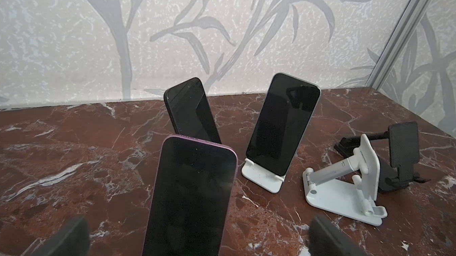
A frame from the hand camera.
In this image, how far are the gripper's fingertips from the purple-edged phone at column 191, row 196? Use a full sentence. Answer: The purple-edged phone at column 191, row 196 sits 11.6 cm from the gripper's fingertips.
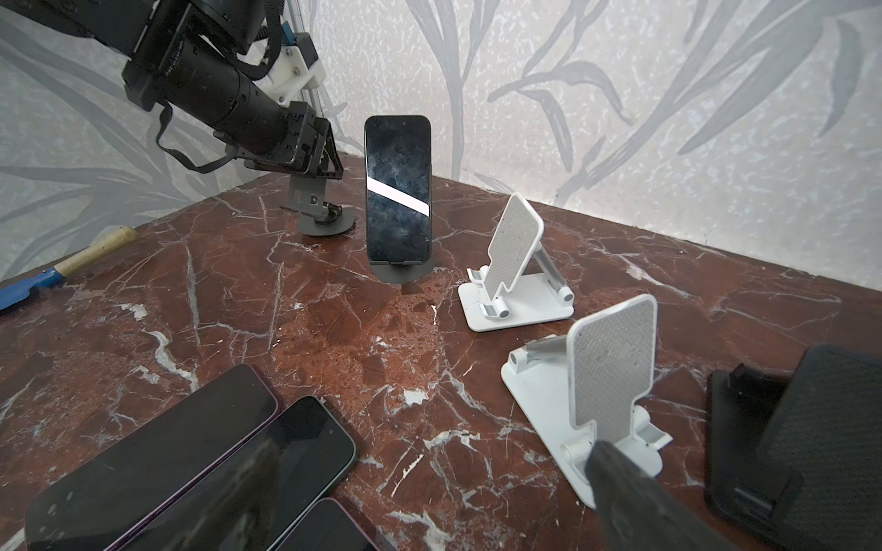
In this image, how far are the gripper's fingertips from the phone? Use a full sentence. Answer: The phone sits 27.8 cm from the gripper's fingertips.
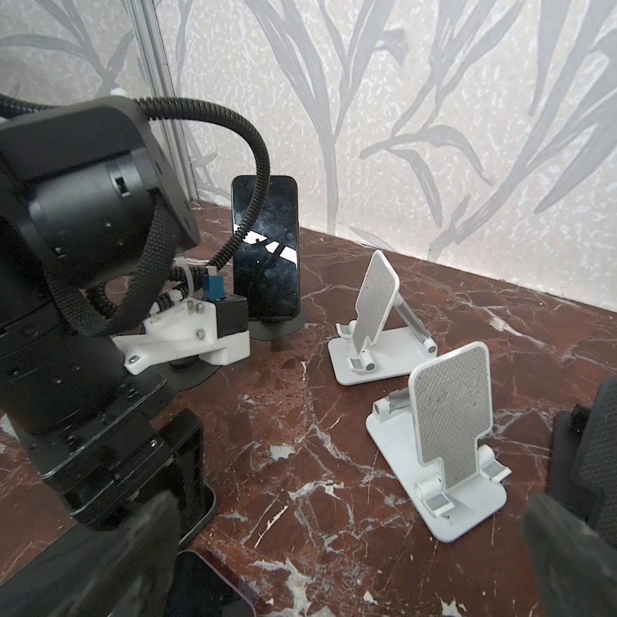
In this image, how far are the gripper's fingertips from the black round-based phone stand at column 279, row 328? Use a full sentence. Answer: The black round-based phone stand at column 279, row 328 sits 33.8 cm from the gripper's fingertips.
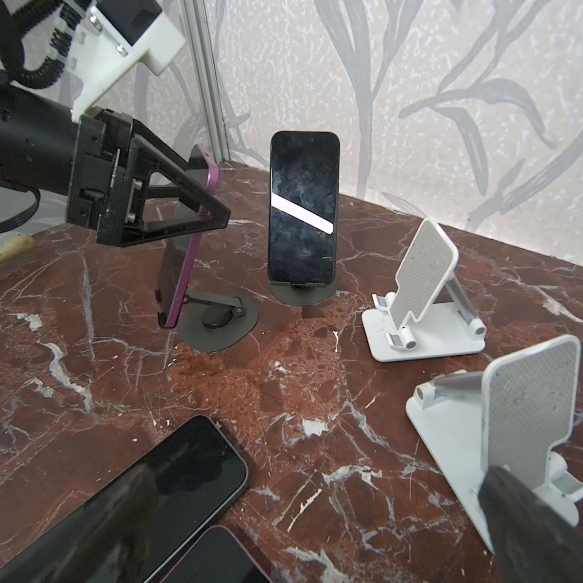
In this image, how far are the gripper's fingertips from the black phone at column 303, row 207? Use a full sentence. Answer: The black phone at column 303, row 207 sits 28.0 cm from the gripper's fingertips.
